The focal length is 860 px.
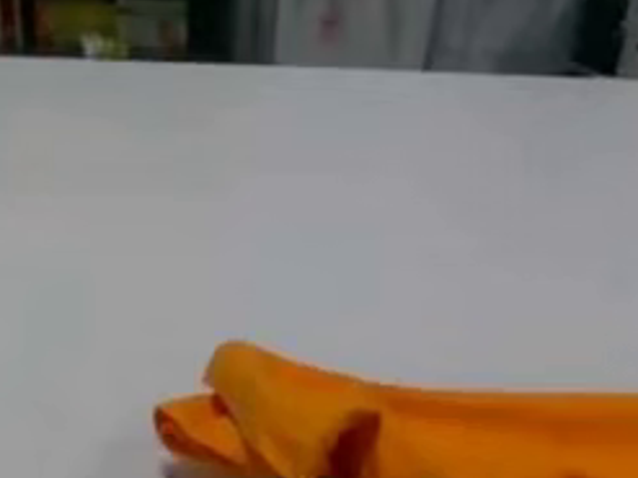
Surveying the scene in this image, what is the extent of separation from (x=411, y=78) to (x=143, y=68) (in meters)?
0.19

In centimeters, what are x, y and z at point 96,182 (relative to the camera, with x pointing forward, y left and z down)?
(43.3, 11.4, -2.9)

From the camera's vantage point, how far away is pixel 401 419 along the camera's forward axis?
0.27 meters

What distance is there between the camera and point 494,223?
0.44 m

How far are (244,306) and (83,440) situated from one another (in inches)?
3.94

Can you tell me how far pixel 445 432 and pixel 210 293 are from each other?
12.3 cm

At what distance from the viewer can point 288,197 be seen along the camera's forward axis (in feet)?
1.45

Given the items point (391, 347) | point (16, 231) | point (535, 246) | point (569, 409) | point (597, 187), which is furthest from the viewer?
point (597, 187)

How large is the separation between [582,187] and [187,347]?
0.896 feet

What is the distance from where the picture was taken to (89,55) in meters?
1.62

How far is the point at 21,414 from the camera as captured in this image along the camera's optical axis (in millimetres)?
272

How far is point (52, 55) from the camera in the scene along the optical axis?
1.67 meters

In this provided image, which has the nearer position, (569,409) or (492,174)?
(569,409)

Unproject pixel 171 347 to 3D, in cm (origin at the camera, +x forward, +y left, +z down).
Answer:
(31.5, 5.5, 4.1)

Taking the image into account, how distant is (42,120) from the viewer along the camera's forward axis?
50.0cm

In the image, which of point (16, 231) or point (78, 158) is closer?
point (16, 231)

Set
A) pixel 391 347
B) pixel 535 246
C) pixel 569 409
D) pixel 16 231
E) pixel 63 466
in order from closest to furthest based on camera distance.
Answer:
pixel 63 466 < pixel 569 409 < pixel 391 347 < pixel 16 231 < pixel 535 246

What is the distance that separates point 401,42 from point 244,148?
120.9 centimetres

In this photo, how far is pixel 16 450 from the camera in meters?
0.26

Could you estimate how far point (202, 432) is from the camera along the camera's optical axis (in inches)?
10.18

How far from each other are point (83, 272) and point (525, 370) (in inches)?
7.23

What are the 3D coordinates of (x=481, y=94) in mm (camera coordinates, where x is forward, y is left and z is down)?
(624, -114, -101)

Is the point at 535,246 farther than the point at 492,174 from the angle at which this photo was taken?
No
